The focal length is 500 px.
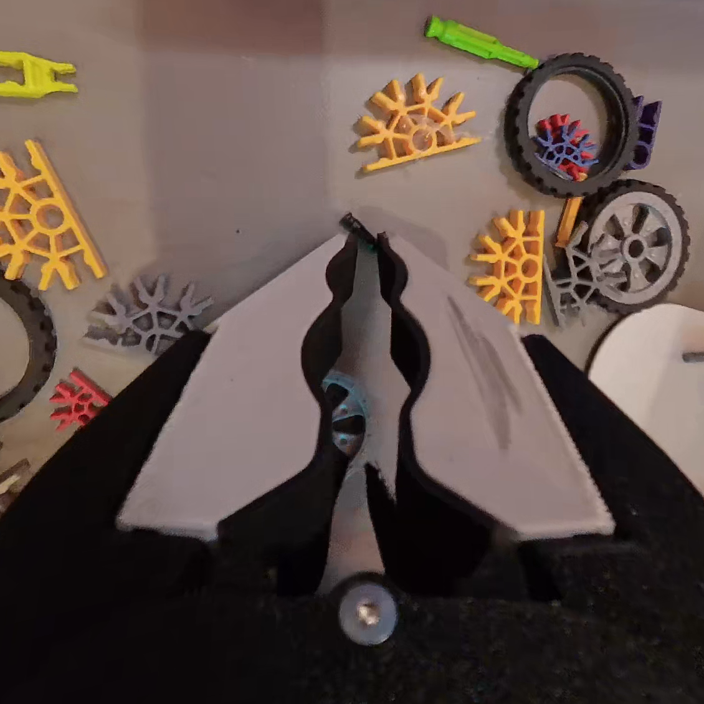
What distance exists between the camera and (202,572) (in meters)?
0.06

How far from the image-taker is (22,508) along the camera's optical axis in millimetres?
69

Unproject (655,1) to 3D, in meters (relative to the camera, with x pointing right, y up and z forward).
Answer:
(0.103, 0.119, 0.152)

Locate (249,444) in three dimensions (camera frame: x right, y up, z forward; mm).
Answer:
(-15, -13, 77)

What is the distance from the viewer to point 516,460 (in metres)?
0.07

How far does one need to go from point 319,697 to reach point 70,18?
6.10 inches

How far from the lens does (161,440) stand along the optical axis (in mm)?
78

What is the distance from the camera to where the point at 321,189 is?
147 mm

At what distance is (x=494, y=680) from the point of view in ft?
0.17

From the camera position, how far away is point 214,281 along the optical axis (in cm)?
14.7

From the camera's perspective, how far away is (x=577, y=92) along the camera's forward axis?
0.15 metres

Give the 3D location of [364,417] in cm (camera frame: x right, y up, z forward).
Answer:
(0.5, -1.9, 16.2)

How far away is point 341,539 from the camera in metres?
0.18
